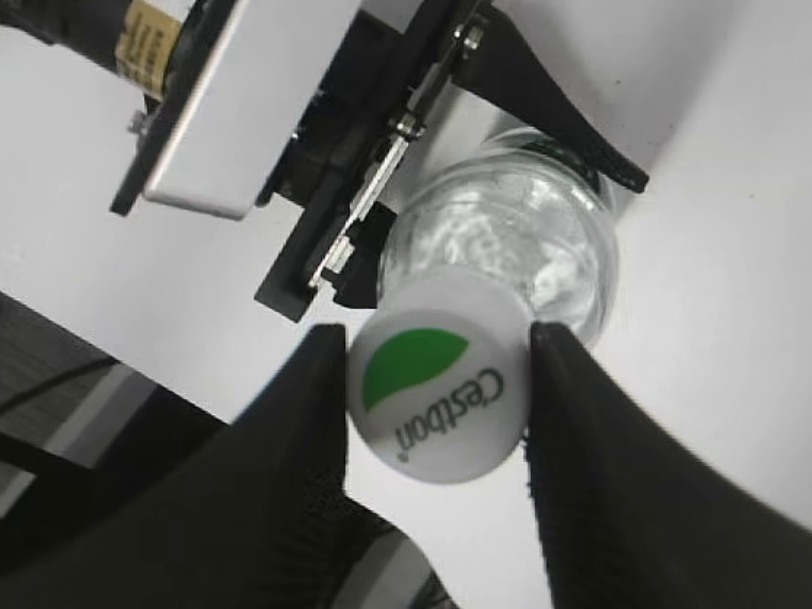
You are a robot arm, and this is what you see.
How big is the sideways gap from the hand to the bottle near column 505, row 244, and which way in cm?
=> right: 1.4 centimetres
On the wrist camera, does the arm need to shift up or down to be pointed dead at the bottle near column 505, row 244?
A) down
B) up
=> B)
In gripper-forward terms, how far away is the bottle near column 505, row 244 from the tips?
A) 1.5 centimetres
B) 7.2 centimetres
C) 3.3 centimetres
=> C)
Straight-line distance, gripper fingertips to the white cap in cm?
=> 1.4 centimetres
